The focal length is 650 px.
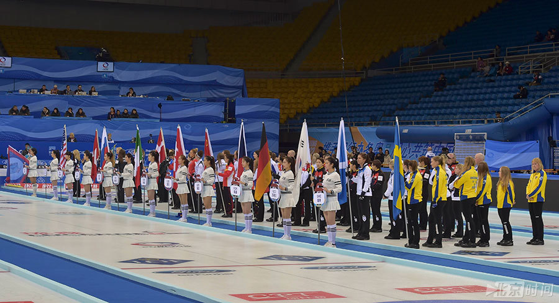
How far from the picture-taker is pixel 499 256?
11.6 metres

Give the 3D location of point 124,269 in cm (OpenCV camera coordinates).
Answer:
(-226, 172, 954)

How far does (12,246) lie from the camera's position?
12039mm

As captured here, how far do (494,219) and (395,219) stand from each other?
5.79 metres

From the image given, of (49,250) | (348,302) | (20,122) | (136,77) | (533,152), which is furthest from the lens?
(136,77)

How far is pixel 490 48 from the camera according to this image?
34.4 m

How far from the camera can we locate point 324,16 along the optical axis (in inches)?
1784

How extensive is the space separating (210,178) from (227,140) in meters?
16.1

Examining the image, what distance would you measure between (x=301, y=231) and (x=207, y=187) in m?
2.63

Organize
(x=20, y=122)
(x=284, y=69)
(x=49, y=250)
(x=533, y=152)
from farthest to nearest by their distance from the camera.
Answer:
(x=284, y=69) → (x=20, y=122) → (x=533, y=152) → (x=49, y=250)

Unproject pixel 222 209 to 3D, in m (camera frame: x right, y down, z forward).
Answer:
(-1.69, 1.73, 19.42)

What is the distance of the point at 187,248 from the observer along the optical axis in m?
12.0

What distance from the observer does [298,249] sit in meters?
12.2

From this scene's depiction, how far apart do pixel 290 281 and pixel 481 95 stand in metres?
23.3

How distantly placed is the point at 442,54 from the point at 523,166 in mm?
15029

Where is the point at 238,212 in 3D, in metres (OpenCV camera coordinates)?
(-1.24, 1.81, 19.55)

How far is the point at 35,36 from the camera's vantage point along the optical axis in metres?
39.2

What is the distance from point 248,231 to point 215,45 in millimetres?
30010

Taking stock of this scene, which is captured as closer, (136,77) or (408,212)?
(408,212)

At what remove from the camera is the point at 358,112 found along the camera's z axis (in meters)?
34.4

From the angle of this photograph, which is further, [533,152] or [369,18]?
[369,18]

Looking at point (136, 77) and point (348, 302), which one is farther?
point (136, 77)

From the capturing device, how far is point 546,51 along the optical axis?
31156 millimetres
